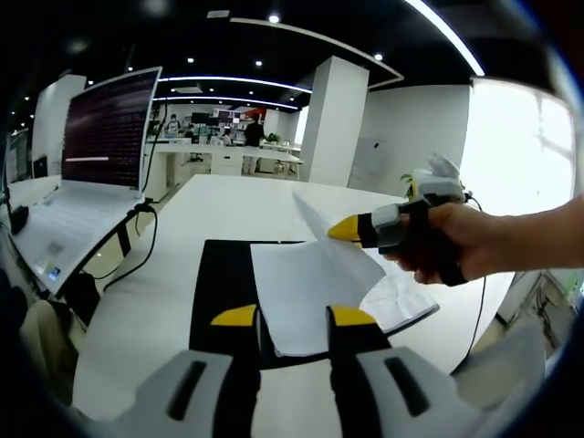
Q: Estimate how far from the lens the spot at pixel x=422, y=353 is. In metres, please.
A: The camera is 0.21 metres from the spot at pixel x=422, y=353.
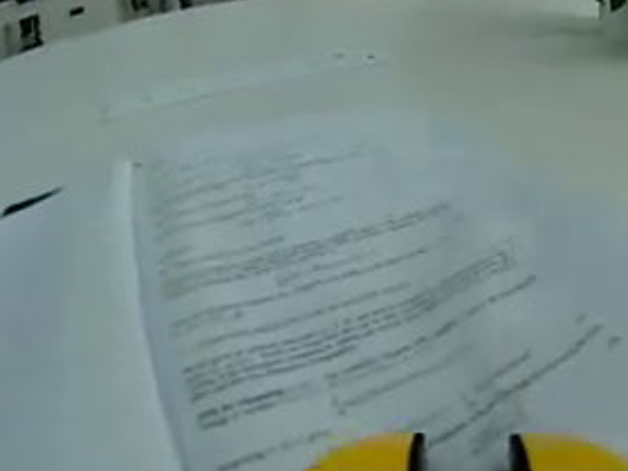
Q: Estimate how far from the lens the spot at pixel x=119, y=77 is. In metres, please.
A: The camera is 0.49 metres from the spot at pixel x=119, y=77.
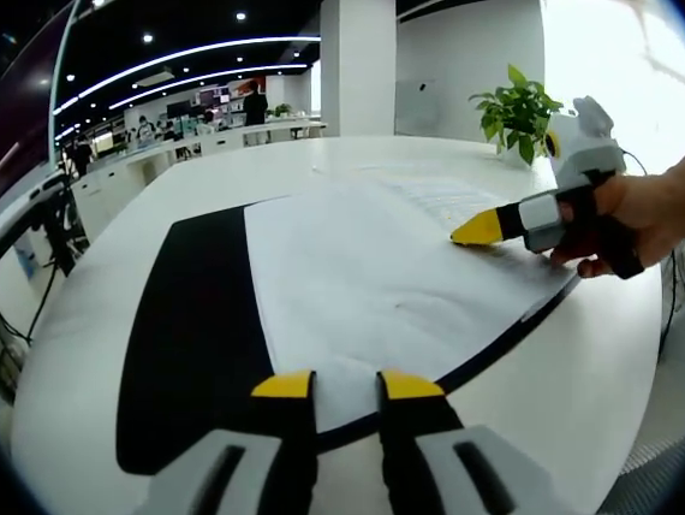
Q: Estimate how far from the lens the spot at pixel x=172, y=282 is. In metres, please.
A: The camera is 0.19 metres from the spot at pixel x=172, y=282.
